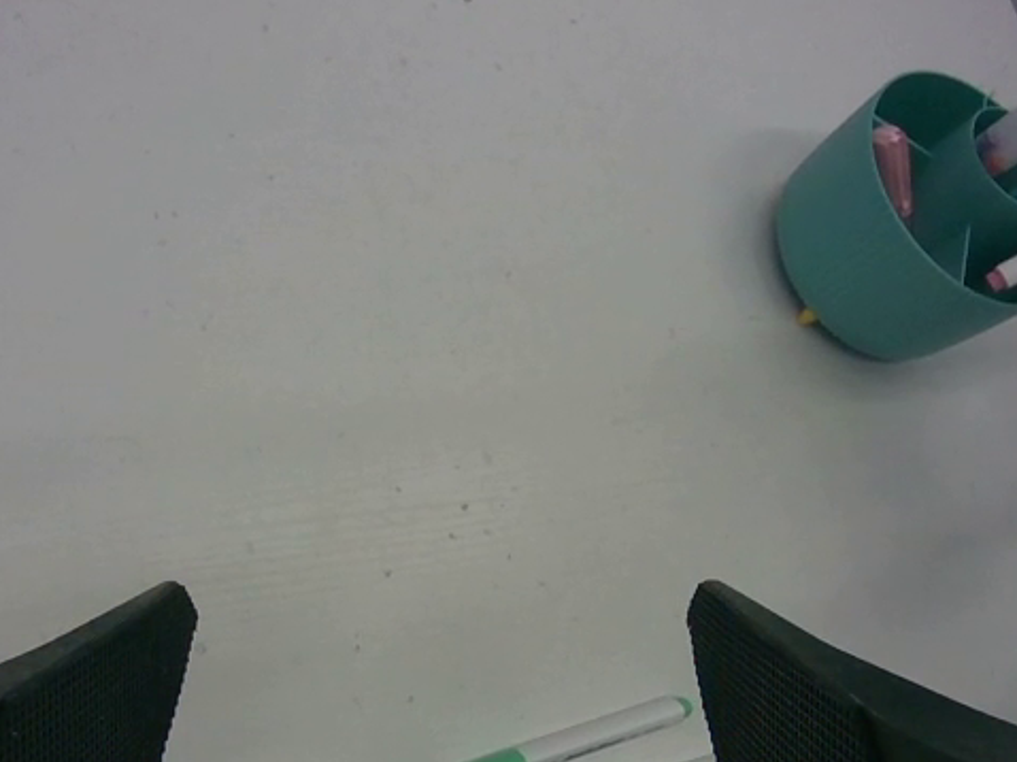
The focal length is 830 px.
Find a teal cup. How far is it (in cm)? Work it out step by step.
Pixel: (896, 290)
Opposite edges: (834, 131), (1007, 319)
Span in the image = √((1007 - 834)² + (319 - 131)²) = 255 px
True span ≈ 13.9 cm
Depth = focal length · true span / span in the image = 830 · 13.9 / 255 = 45.2 cm
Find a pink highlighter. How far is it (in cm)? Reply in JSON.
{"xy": [892, 141], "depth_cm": 42.7}
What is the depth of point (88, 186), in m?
0.371
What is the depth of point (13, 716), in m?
0.093
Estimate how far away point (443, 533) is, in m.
0.388
